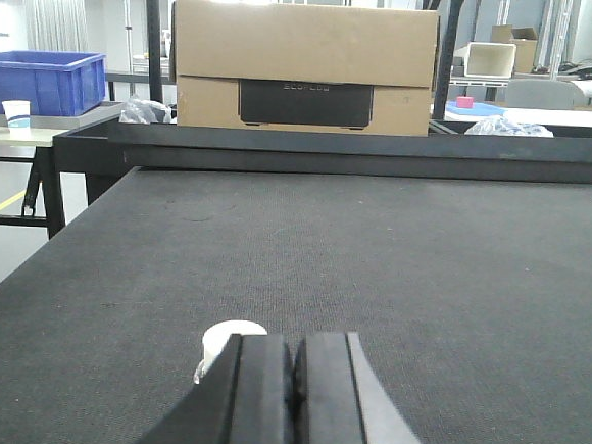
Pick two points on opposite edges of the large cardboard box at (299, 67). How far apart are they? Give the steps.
Actual span ~ 49.4 cm
Edge pixels: (176, 62), (432, 74)
Span in the image = sqrt((432 - 176)**2 + (74 - 62)**2) = 256 px
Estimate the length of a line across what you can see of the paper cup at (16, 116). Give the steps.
Actual span ~ 9.2 cm
Edge pixels: (16, 100), (16, 133)
Span in the image = 133 - 100 = 33 px
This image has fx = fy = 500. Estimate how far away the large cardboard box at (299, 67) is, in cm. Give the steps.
Distance = focal length * actual span / span in the image = 500 * 49.4 / 256 = 96.5 cm
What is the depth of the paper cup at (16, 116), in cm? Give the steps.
Distance = focal length * actual span / span in the image = 500 * 9.2 / 33 = 139.4 cm
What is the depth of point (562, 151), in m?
0.92
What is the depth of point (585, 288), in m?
0.52
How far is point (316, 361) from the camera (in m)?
0.09
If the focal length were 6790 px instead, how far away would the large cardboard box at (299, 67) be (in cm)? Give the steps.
Distance = focal length * actual span / span in the image = 6790 * 49.4 / 256 = 1310.3 cm
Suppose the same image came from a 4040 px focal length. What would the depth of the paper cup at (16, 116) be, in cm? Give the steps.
Distance = focal length * actual span / span in the image = 4040 * 9.2 / 33 = 1126.3 cm
